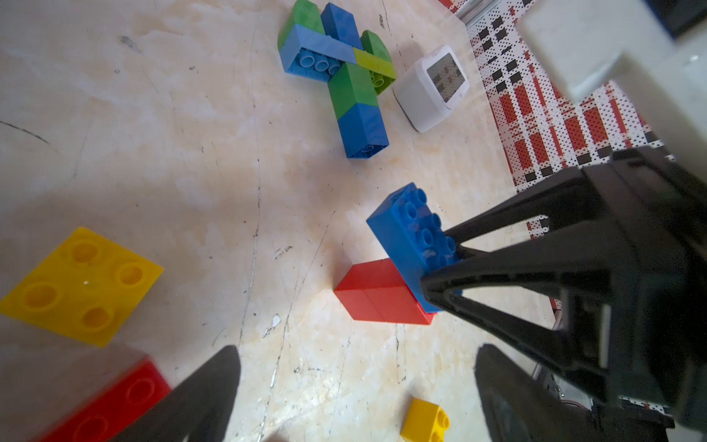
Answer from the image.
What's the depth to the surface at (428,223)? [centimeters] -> 13.9cm.
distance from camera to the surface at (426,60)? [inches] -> 12.3in.
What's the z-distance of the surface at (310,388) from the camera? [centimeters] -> 17.5cm.
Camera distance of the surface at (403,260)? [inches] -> 5.2in.
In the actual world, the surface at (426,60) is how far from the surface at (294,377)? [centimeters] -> 34.7cm.
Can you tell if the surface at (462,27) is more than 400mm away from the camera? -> Yes.
